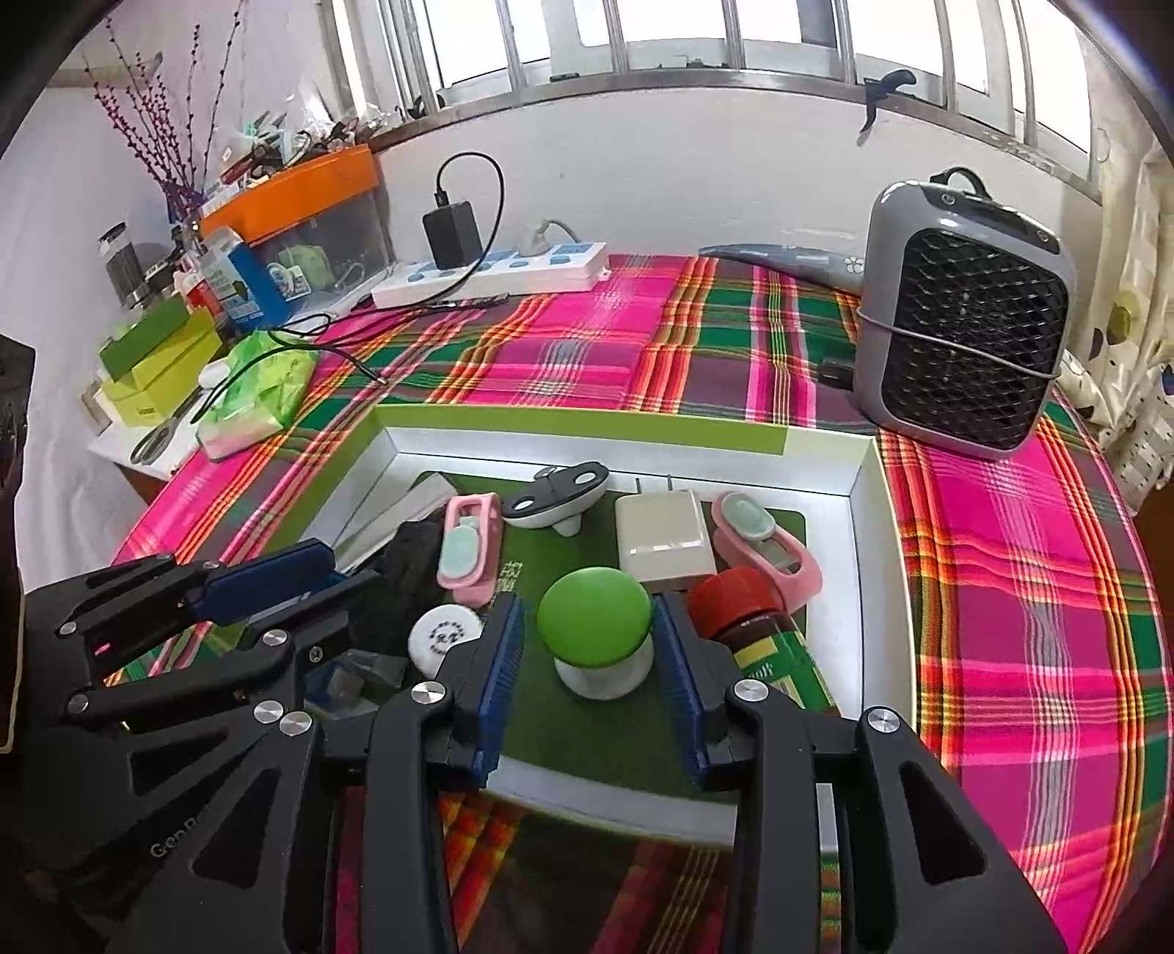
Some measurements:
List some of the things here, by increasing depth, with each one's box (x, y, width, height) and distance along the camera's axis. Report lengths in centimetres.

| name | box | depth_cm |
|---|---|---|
| green lid white jar | [537, 567, 117, 133] | 11.3 |
| cardboard box tray | [271, 405, 645, 440] | 12.1 |
| white round cap | [408, 604, 75, 76] | 14.2 |
| pink peeler | [711, 492, 112, 122] | 14.8 |
| pink peeler | [437, 493, 66, 116] | 16.0 |
| green plastic packet | [197, 329, 120, 132] | 27.5 |
| white power strip | [372, 243, 236, 65] | 35.5 |
| black power adapter | [423, 187, 61, 83] | 37.7 |
| clear plastic storage box | [201, 146, 190, 168] | 45.0 |

